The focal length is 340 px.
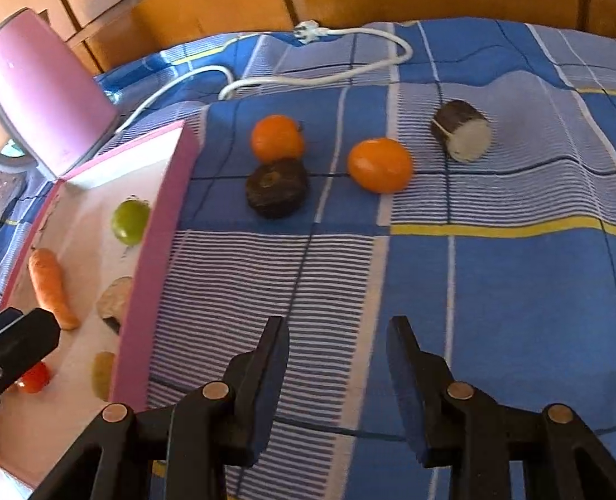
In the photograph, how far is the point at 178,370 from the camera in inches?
6.58

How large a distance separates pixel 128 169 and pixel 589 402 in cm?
38.7

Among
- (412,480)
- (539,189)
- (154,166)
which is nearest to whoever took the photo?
(412,480)

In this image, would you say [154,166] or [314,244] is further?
[154,166]

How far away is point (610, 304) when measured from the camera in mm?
115

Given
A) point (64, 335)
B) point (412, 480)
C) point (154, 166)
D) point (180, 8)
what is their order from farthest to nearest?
point (180, 8), point (154, 166), point (64, 335), point (412, 480)

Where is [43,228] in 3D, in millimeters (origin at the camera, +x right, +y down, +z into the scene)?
(-276, -18, 277)

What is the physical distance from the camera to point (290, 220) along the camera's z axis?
0.21 m

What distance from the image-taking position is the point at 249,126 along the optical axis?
0.27m

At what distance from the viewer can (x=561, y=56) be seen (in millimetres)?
231

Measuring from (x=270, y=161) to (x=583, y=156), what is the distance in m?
0.21

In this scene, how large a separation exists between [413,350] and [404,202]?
11.7cm

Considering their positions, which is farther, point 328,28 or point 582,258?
point 328,28

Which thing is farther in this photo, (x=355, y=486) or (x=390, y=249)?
(x=390, y=249)

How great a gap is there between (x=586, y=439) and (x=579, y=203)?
149 millimetres

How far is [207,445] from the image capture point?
6.1 centimetres

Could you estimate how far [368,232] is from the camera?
0.19m

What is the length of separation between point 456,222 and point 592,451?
143mm

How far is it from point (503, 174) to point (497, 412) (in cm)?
16.2

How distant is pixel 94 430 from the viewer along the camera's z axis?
60mm

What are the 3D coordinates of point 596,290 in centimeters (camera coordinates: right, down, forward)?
(13.9, 2.2, 12.2)

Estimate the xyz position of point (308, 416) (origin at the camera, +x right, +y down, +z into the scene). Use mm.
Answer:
(-1, 72, 137)

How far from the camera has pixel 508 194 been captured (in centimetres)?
17.2
